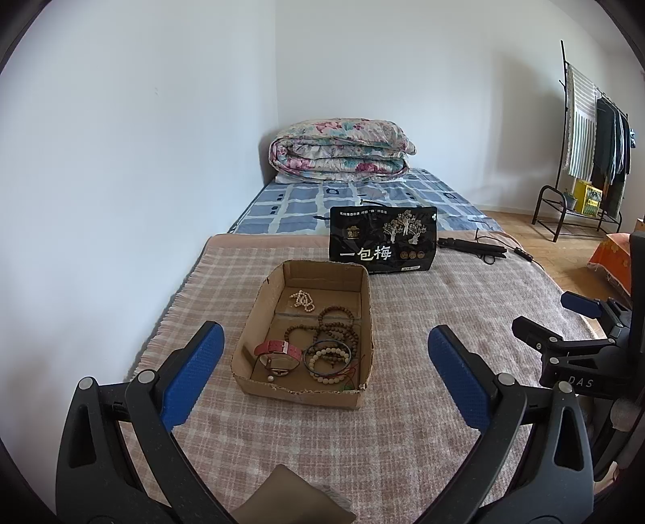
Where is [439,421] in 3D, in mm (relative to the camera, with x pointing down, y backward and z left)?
(222, -248, -153)

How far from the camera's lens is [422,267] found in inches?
21.00

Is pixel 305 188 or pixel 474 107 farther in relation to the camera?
pixel 474 107

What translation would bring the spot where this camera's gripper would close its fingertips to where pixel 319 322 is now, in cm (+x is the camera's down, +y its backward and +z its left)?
(7.8, -27.4, 0.6)

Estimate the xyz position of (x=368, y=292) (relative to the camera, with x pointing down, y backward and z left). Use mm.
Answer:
(63, -399, -73)

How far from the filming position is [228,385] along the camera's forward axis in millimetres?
306

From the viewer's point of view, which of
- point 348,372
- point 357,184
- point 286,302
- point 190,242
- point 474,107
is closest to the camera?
point 348,372

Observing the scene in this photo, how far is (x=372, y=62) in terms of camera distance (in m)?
1.26

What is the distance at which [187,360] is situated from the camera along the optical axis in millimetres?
79

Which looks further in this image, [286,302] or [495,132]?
[495,132]

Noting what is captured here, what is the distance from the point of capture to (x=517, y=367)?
293 millimetres

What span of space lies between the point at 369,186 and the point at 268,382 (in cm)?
104.8

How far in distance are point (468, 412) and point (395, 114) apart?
1.77 metres

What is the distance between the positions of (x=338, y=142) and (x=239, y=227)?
663 mm

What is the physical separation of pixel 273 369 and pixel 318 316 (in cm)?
13.1

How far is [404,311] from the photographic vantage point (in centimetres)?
43.4

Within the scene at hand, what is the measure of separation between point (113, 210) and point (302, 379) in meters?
0.40

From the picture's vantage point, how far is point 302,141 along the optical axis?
3.635 ft

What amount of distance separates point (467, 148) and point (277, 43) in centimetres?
155.3

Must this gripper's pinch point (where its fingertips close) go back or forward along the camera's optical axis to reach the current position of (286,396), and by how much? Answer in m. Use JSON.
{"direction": "forward", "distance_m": 0.135}

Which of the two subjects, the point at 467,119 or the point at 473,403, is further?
the point at 467,119

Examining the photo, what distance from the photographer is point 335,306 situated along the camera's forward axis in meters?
0.44

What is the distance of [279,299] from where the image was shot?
0.46 metres

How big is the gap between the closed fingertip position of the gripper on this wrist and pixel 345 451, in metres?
0.23

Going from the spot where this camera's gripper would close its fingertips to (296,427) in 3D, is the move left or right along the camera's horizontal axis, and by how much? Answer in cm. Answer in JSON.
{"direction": "left", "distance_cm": 3.4}

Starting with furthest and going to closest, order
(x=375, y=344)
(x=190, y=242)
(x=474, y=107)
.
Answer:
(x=474, y=107) > (x=190, y=242) > (x=375, y=344)

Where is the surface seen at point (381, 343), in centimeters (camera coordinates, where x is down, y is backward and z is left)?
(14.4, -37.7, -9.4)
